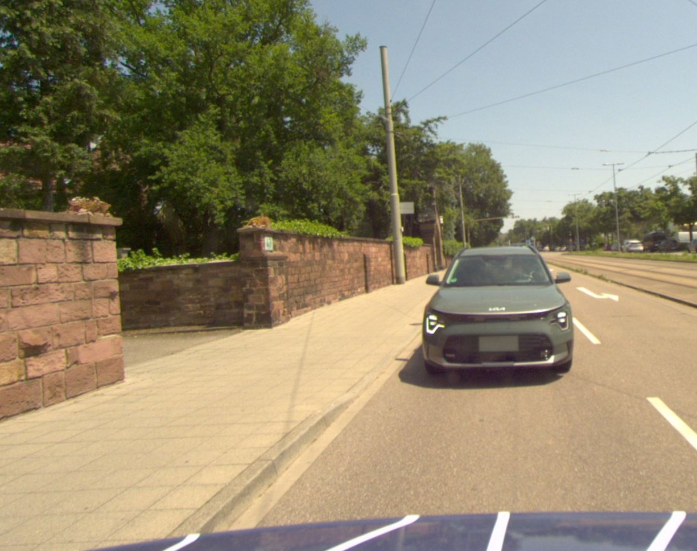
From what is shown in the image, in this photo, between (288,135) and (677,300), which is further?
(288,135)

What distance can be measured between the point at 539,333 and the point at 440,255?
3489 centimetres

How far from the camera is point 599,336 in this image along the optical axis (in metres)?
8.45

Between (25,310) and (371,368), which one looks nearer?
(25,310)

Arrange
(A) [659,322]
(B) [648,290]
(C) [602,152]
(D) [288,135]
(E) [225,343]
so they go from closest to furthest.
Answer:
(A) [659,322]
(E) [225,343]
(B) [648,290]
(C) [602,152]
(D) [288,135]

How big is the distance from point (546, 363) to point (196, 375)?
500 centimetres

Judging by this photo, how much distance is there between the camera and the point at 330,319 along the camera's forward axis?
43.2 ft

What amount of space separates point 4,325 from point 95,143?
11.3 metres

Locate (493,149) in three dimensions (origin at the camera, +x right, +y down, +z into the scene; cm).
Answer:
(2234, -1925, 7603)

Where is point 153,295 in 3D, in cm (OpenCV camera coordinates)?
(-379, 38, 1276)

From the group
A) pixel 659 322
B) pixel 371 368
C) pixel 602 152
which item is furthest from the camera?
pixel 602 152

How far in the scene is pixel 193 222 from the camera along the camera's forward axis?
45.1 m

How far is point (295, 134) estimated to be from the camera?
36.5 meters

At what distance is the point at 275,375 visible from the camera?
25.4 feet

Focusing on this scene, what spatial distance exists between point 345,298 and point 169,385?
9.20 metres

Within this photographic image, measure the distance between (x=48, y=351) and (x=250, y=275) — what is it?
17.7ft

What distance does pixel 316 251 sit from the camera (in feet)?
48.2

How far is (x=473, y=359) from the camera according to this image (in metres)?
5.51

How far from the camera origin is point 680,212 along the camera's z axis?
51.9 meters

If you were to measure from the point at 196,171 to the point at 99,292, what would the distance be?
18.2 m

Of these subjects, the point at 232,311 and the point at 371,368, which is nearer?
the point at 371,368

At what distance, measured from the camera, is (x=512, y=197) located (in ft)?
244

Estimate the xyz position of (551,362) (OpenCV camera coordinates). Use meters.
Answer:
(2.25, 0.99, 5.42)
